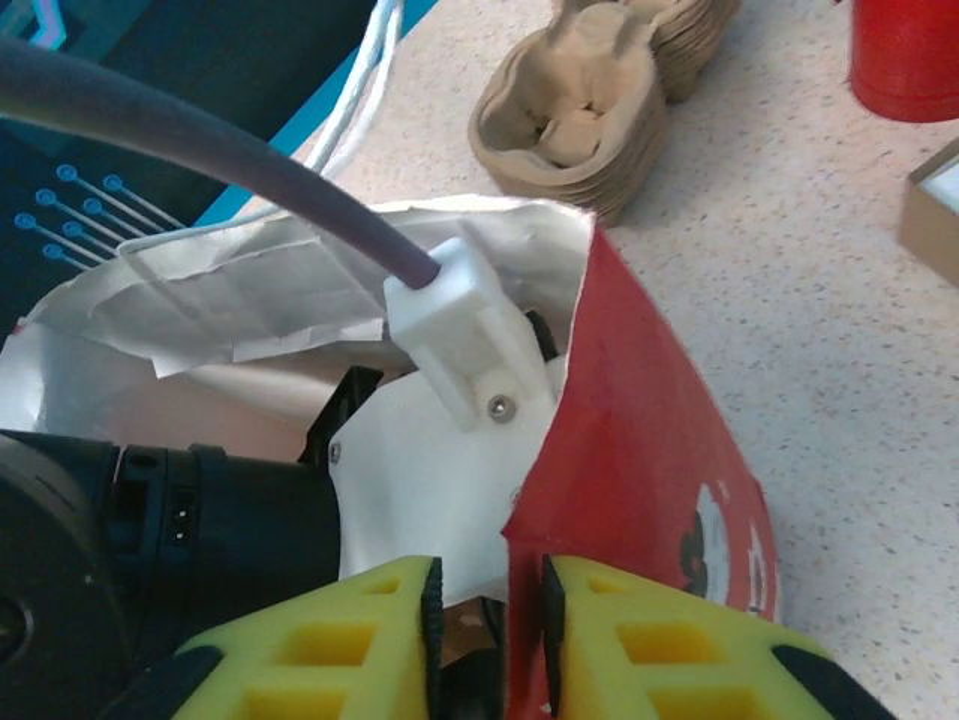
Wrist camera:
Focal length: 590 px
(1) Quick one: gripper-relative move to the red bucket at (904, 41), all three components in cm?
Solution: Right by 21.4 cm, then up by 9.0 cm, then forward by 27.3 cm
